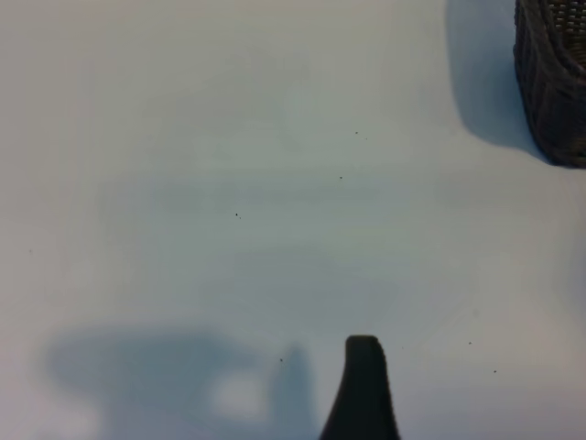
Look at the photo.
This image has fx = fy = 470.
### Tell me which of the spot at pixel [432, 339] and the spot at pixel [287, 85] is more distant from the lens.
the spot at pixel [287, 85]

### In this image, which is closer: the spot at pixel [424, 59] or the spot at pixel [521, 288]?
the spot at pixel [521, 288]

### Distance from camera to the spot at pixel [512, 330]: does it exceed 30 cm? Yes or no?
no

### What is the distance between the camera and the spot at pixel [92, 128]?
~28.0 cm

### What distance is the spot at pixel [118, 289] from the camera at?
~23.8 cm

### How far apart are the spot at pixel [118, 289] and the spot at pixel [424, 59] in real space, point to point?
~23.4 cm

